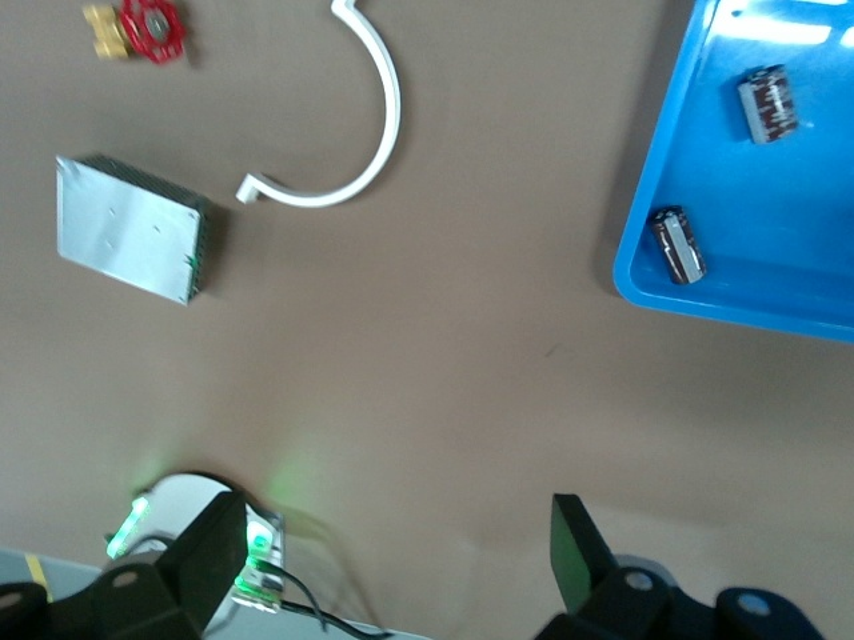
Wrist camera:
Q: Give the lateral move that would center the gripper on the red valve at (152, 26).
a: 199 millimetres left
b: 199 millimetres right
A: a
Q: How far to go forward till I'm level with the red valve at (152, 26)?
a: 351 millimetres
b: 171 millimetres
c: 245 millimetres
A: c
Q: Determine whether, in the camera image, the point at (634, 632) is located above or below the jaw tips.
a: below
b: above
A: a
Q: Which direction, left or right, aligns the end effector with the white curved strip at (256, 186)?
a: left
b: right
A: a
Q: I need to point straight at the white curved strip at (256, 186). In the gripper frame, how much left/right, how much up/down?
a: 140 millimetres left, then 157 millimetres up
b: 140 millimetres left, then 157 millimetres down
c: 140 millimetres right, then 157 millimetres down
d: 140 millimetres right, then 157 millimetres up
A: a
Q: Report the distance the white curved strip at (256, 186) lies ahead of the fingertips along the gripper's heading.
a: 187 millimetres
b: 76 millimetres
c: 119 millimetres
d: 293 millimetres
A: d
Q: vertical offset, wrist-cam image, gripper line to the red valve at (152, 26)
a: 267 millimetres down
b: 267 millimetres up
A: b
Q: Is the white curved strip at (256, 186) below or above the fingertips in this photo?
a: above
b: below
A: a
